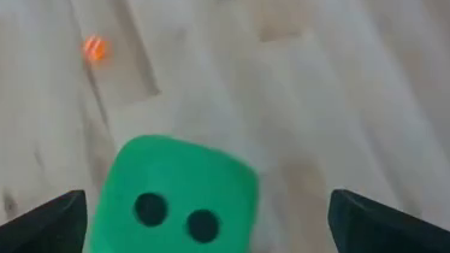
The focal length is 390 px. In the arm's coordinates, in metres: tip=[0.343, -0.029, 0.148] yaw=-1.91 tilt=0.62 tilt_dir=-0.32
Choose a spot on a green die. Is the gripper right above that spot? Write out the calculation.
Green die: pixel (178, 198)
Spot straight below the gripper: (200, 221)
Offset right in the picture ≈ -0.011 m
Offset up in the picture ≈ 0.012 m
Picture right, in the arm's axes = (cos(yaw), sin(yaw)) = (cos(-1.91), sin(-1.91)) = (-0.333, -0.943)
Picture up, in the arm's axes = (-sin(yaw), cos(yaw)) = (0.943, -0.333)
Move = offset right * picture right + offset up * picture up = -0.011 * (-0.333, -0.943) + 0.012 * (0.943, -0.333) = (0.015, 0.006) m
Target = tip + move = (0.343, -0.029) + (0.015, 0.006) = (0.358, -0.023) m
Length of the move = sqrt(0.015^2 + 0.006^2) = 0.016 m
Lined up (within 0.02 m)? 0.016 < 0.02, so yes
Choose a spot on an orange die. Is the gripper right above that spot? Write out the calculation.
Orange die: pixel (95, 43)
Spot straight below the gripper: (200, 221)
Offset right in the picture ≈ -0.075 m
Offset up in the picture ≈ 0.139 m
Picture right, in the arm's axes = (cos(yaw), sin(yaw)) = (cos(-1.91), sin(-1.91)) = (-0.333, -0.943)
Picture up, in the arm's axes = (-sin(yaw), cos(yaw)) = (0.943, -0.333)
Move = offset right * picture right + offset up * picture up = -0.075 * (-0.333, -0.943) + 0.139 * (0.943, -0.333) = (0.156, 0.024) m
Target = tip + move = (0.343, -0.029) + (0.156, 0.024) = (0.499, -0.005) m
Length of the move = sqrt(0.156^2 + 0.024^2) = 0.158 m
Lined up (within 0.02 m)? 0.158 >= 0.02, so no
